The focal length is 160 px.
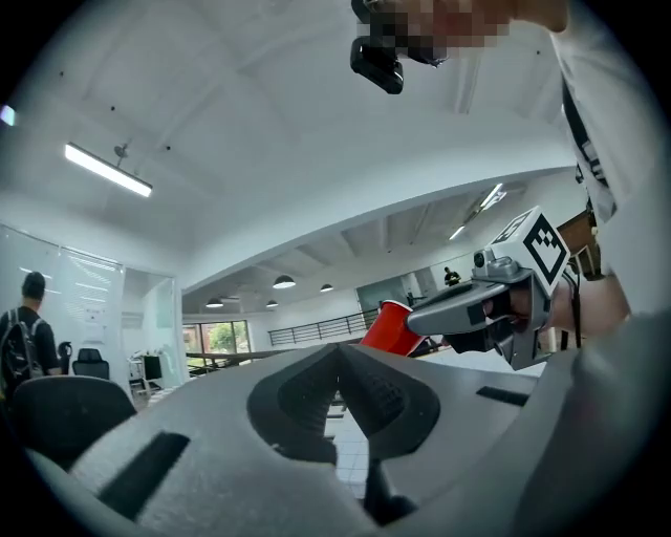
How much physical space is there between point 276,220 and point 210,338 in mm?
5997

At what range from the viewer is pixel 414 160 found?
1.524 m

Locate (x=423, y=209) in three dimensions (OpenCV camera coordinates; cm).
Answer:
(263.9, -172.6, 424.6)

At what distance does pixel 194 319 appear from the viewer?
399.7 cm

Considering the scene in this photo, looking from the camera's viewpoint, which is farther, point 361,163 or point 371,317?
point 371,317

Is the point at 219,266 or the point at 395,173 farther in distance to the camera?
the point at 219,266

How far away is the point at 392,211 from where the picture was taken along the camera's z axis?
1.622 meters

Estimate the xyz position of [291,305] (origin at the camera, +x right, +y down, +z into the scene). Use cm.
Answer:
(-209.9, 190.9, 740.1)

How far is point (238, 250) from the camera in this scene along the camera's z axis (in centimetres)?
193.1

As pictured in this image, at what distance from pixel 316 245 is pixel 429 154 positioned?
4140mm

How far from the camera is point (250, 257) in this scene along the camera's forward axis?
1.845 meters

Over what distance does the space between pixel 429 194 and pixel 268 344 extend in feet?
28.136

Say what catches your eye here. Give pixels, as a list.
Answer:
- cup [385,327]

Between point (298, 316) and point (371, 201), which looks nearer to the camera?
point (371, 201)

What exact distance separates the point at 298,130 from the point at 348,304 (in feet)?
20.806

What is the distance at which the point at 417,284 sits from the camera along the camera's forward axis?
661.1 cm

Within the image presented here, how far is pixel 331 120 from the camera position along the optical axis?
1727mm

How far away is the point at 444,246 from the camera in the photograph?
6287mm
